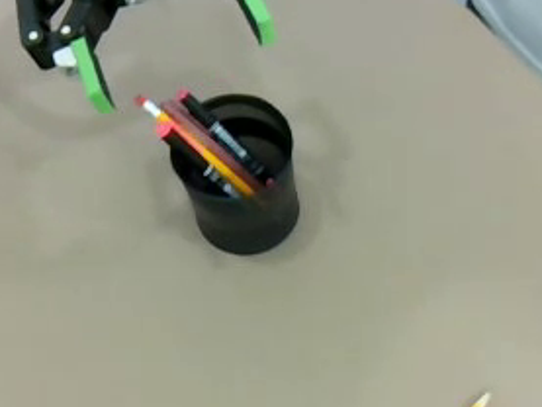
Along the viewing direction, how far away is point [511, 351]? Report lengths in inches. Estimated at 19.5 inches.
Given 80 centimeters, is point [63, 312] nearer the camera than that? yep
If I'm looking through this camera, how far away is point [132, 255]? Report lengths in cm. Close to 55.3 centimeters.
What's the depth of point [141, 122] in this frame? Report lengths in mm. Maybe 607 millimeters.
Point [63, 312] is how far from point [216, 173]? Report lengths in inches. Somewhere around 6.5 inches.
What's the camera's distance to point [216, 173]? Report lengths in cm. I'd estimate 50.5 centimeters.
